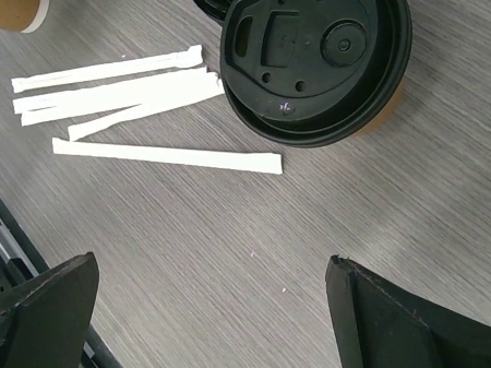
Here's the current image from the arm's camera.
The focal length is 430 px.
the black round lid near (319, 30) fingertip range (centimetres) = 11
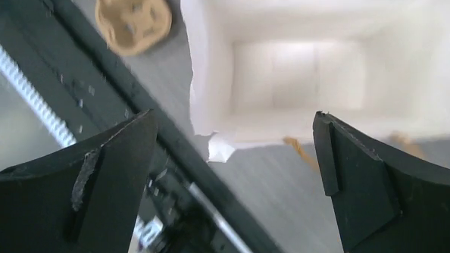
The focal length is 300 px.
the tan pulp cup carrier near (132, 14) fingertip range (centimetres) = 40
